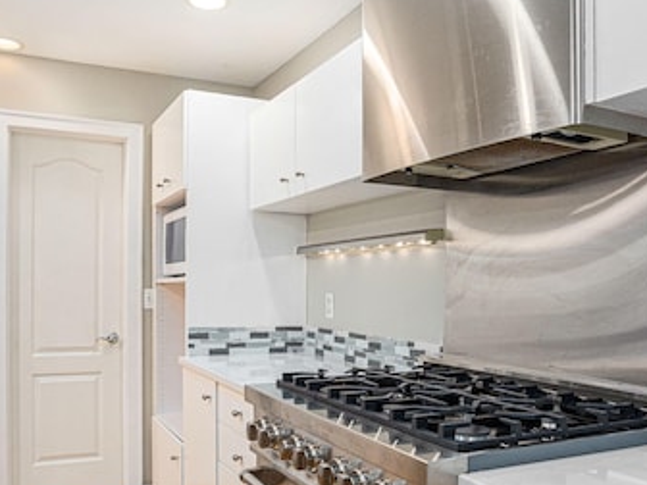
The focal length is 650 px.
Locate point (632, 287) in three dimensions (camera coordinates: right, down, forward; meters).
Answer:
(0.75, 0.11, 1.60)

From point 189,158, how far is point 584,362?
2.04 metres

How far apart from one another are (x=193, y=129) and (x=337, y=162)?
1.05 meters

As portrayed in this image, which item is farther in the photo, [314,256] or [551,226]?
[314,256]

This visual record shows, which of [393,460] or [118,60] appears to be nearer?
[393,460]

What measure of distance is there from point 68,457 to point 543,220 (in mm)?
3059

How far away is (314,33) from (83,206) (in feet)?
5.53

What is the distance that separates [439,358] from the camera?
7.40 ft

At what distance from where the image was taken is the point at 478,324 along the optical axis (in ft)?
6.88

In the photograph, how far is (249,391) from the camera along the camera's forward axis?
6.79 feet

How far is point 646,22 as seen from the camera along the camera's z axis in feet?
4.12

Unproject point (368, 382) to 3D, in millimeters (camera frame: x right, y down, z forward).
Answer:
(136, 425, 1943)

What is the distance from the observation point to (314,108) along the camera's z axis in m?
2.53

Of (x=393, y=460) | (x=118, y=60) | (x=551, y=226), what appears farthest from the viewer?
(x=118, y=60)

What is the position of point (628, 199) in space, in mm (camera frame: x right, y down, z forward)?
(747, -102, 1632)

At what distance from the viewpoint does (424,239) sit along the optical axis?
2282 mm

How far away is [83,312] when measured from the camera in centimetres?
375

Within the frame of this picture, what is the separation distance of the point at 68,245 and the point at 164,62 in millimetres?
1185

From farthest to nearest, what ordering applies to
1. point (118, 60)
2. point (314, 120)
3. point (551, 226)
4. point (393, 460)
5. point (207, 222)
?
point (118, 60) > point (207, 222) > point (314, 120) > point (551, 226) > point (393, 460)

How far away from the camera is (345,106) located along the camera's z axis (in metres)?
2.32

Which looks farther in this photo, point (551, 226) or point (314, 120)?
point (314, 120)

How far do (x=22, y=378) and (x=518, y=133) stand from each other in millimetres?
3171

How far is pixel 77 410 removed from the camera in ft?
12.1
